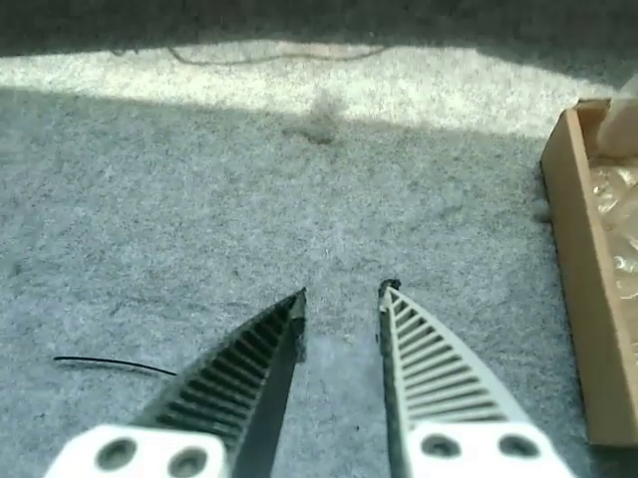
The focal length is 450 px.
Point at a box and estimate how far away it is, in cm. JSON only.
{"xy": [580, 270], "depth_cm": 20.6}
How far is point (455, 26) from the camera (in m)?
0.304
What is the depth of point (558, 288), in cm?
22.7
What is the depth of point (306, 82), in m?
0.297
